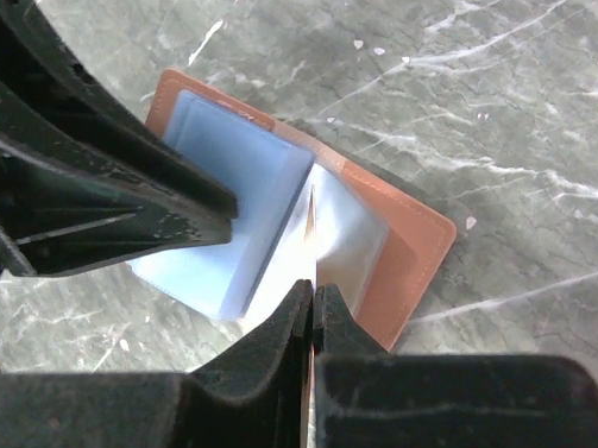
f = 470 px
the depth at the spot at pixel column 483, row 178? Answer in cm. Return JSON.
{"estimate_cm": 18.4}
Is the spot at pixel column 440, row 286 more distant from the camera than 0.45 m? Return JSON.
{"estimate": false}
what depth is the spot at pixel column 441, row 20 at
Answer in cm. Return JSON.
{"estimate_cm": 18.9}
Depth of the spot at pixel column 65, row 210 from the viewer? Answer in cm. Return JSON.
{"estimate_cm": 18.7}
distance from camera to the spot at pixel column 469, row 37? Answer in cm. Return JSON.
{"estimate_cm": 18.3}
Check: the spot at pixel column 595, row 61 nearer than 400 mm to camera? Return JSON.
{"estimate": true}
